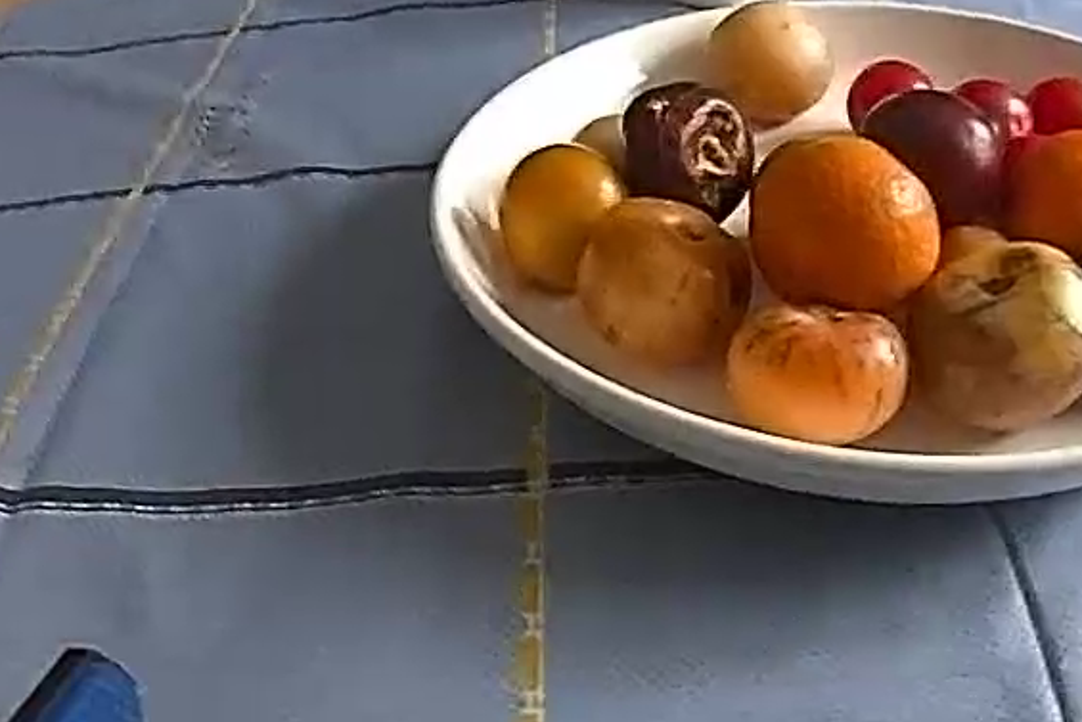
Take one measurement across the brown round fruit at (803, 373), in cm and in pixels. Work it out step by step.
Physical size: about 4.0 cm
Edge pixels: (727, 365), (906, 385)
Apparent size = sqrt((906 - 727)^2 + (385 - 365)^2) = 180 px
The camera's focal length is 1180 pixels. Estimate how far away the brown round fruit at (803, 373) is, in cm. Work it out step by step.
Depth = focal length * physical size / apparent size = 1180 * 4.0 / 180 = 26.2 cm
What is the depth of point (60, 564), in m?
0.268
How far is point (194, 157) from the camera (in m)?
0.438
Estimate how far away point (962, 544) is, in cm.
25.8
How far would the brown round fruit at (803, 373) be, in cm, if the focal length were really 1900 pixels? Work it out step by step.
Depth = focal length * physical size / apparent size = 1900 * 4.0 / 180 = 42.2 cm
